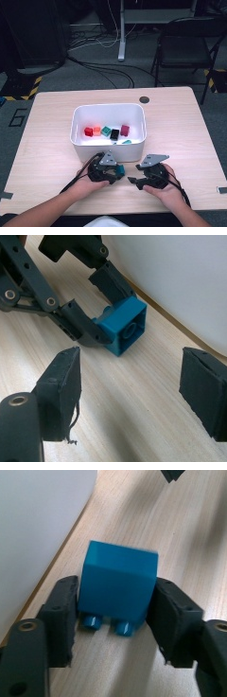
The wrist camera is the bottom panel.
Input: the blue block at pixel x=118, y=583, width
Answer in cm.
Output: 3.0 centimetres.
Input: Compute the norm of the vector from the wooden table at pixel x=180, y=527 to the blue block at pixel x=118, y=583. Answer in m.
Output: 0.082 metres.
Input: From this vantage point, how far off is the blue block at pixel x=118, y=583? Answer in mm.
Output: 83 millimetres.
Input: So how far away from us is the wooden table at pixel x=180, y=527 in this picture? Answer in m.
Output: 0.138 metres.
